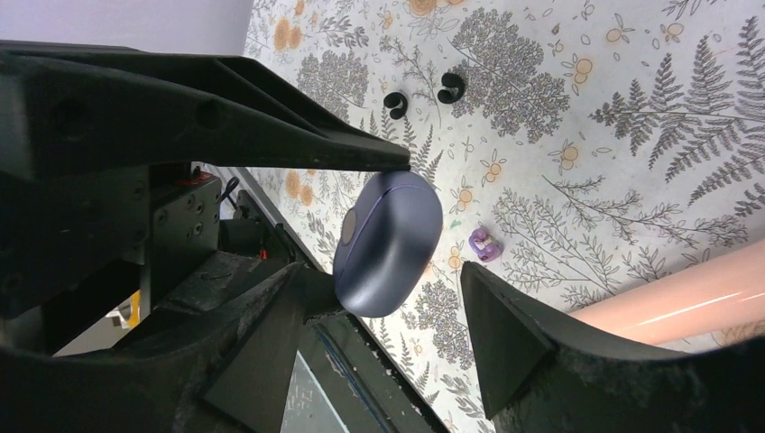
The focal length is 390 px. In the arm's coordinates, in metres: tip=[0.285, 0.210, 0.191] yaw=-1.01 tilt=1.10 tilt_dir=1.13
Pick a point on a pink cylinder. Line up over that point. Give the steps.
Pink cylinder: pixel (705, 299)
Where the gripper would land: (384, 268)
Gap right in the image ≈ 0.077 m
Gap up in the image ≈ -0.024 m
Image right, in the arm's axes = (cos(yaw), sin(yaw)) = (cos(-1.01), sin(-1.01)) = (0.532, -0.847)
Image up, in the arm's axes = (-sin(yaw), cos(yaw)) = (0.847, 0.532)
Move = gap right * image right + gap up * image up = 0.077 * (0.532, -0.847) + (-0.024) * (0.847, 0.532) = (0.021, -0.078) m
New position = tip + move = (0.285, 0.210) + (0.021, -0.078) = (0.306, 0.132) m
Distance to move = sqrt(0.021^2 + (-0.078)^2) = 0.081 m
Lined up to begin with (within 0.02 m)? 0.081 >= 0.02, so no
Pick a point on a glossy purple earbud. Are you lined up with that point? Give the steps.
Glossy purple earbud: pixel (487, 253)
Where the gripper would land: (384, 268)
Gap right in the image ≈ -0.065 m (as if seen from straight overhead; perspective puts the point's pixel right of the landing spot)
Gap up in the image ≈ -0.013 m (as if seen from straight overhead; perspective puts the point's pixel above the landing spot)
Image right, in the arm's axes = (cos(yaw), sin(yaw)) = (cos(-1.01), sin(-1.01)) = (0.532, -0.847)
Image up, in the arm's axes = (-sin(yaw), cos(yaw)) = (0.847, 0.532)
Move = gap right * image right + gap up * image up = -0.065 * (0.532, -0.847) + (-0.013) * (0.847, 0.532) = (-0.046, 0.048) m
New position = tip + move = (0.285, 0.210) + (-0.046, 0.048) = (0.239, 0.258) m
Distance to move = sqrt((-0.046)^2 + 0.048^2) = 0.066 m
Lined up (within 0.02 m)? 0.066 >= 0.02, so no
